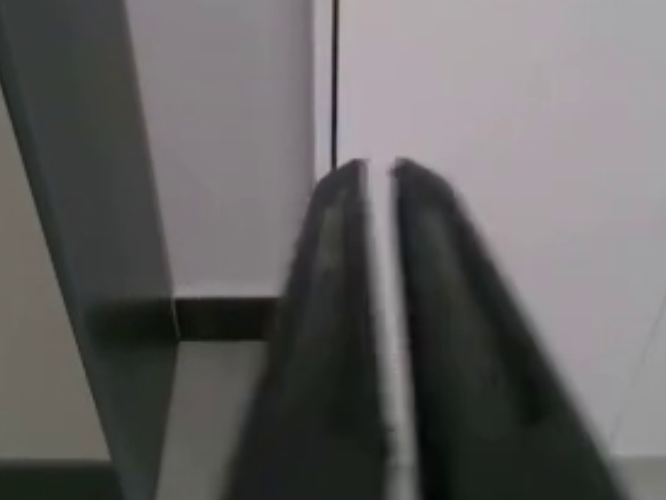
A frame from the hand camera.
The point at (x=479, y=67) appears at a camera distance of 42 centimeters.
The camera is separated from the point at (x=393, y=69) by 42 centimeters.
Measured from the camera, the closer of the point at (x=59, y=145) and the point at (x=537, y=81) is the point at (x=537, y=81).
From where the picture was taken, the point at (x=181, y=386) is about 90 centimeters away.
The point at (x=242, y=74) has a depth from the camera of 72 centimeters.
The distance between the lens and the point at (x=69, y=254) is 53 centimeters.
